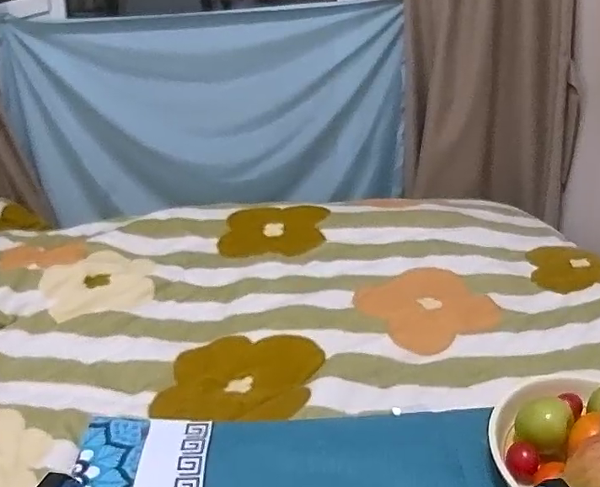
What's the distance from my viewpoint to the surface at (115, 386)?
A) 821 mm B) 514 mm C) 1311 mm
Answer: A
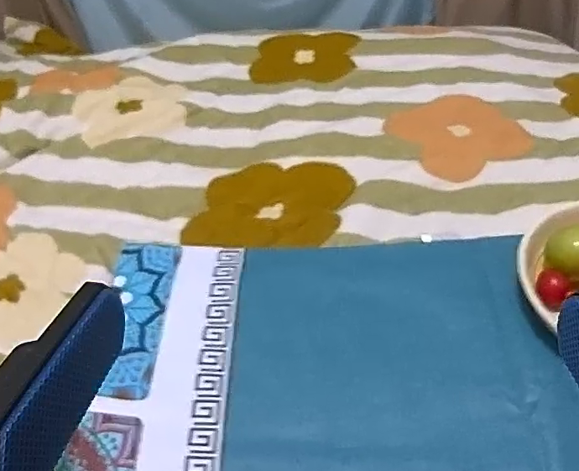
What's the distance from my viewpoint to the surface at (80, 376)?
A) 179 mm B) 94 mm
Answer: B
